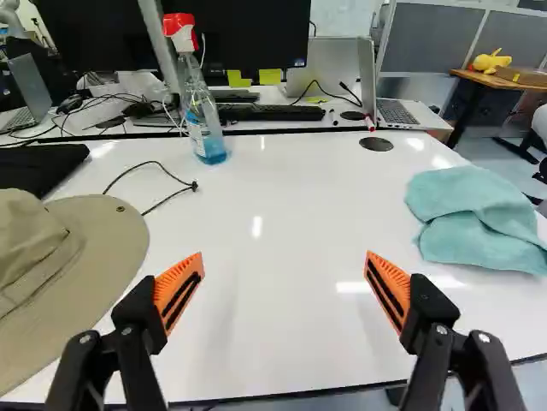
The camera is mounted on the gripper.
<question>Does the green towel near column 475, row 218 fall at a range of less than 0.2 m from the camera? Reply YES or NO.</question>
<answer>NO</answer>
<question>Depth check: which is nearer the camera, pixel column 487, row 131 or pixel column 358, row 254? Tell me briefly.</question>
<answer>Pixel column 358, row 254 is the nearer one.</answer>
<question>What's the camera's distance to the white worktop near column 282, row 213? Tell me briefly.</question>
<answer>The white worktop near column 282, row 213 sits about 0.358 m away.</answer>
